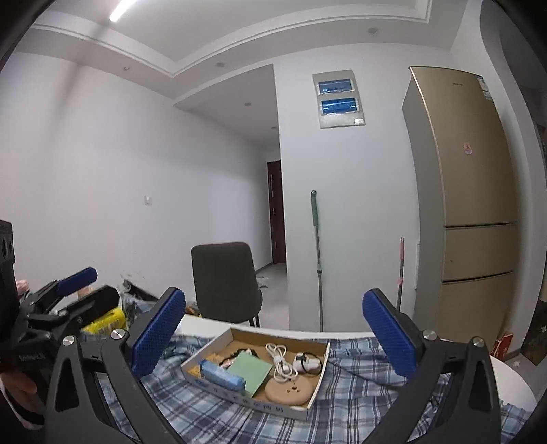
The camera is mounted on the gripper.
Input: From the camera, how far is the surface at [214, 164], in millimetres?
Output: The surface at [214, 164] has a depth from the camera of 2756 mm.
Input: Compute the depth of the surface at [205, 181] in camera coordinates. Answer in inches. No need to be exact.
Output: The camera sees the surface at [205, 181] at a depth of 103 in.
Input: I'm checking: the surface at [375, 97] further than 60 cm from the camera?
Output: Yes
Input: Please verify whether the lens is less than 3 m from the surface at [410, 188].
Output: Yes
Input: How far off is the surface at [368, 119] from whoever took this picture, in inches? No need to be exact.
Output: The camera is separated from the surface at [368, 119] by 48 in.
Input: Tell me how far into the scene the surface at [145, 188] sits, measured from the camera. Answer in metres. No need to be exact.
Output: The surface at [145, 188] sits 1.73 m from the camera.
